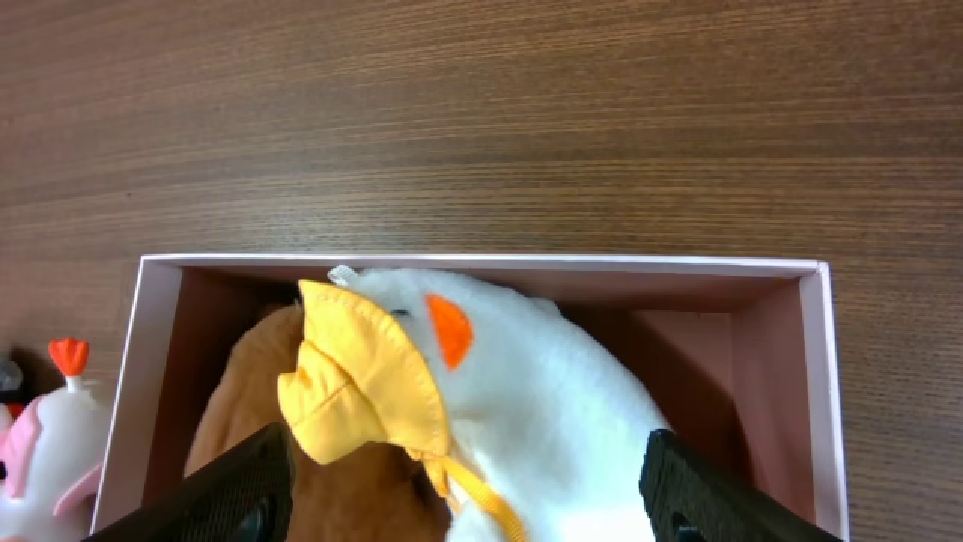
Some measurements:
The gap between the jaw tips and the white toy near (54, 437) is about 227 mm.
